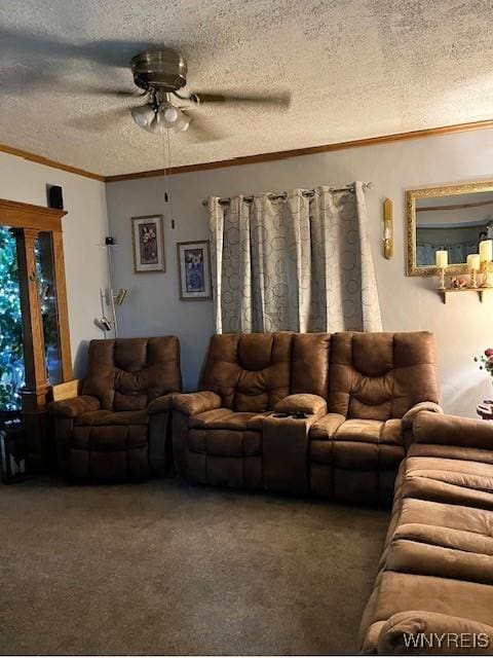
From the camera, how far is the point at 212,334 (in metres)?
4.39

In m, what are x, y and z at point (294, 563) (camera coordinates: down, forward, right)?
(1.15, 2.35, 0.23)

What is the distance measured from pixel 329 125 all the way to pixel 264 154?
0.81 meters

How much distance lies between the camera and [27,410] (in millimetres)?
3758

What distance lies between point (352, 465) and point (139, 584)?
1.38m

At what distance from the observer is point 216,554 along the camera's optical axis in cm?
246

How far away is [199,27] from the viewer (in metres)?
2.00

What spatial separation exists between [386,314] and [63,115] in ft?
8.81

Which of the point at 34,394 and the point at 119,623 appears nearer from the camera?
the point at 119,623

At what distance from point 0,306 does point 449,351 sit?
11.8 feet

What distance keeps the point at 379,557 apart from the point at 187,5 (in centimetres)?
258

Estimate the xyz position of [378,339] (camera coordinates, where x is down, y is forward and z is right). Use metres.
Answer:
(0.08, 3.49, 0.96)

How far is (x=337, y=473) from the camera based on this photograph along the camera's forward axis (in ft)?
9.73

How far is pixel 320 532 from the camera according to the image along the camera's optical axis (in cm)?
266

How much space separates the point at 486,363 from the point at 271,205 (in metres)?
2.04

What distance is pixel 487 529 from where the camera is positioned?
1688 millimetres

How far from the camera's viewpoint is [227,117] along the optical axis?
10.1 feet

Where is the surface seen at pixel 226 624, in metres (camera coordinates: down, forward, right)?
(1.18, 1.92, -0.08)

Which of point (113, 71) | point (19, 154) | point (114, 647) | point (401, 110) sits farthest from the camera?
point (19, 154)

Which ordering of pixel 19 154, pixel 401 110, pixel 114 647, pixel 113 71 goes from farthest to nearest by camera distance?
1. pixel 19 154
2. pixel 401 110
3. pixel 113 71
4. pixel 114 647

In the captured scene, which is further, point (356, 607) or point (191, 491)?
point (191, 491)

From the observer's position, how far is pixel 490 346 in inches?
138

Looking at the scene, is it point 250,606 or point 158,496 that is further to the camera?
point 158,496
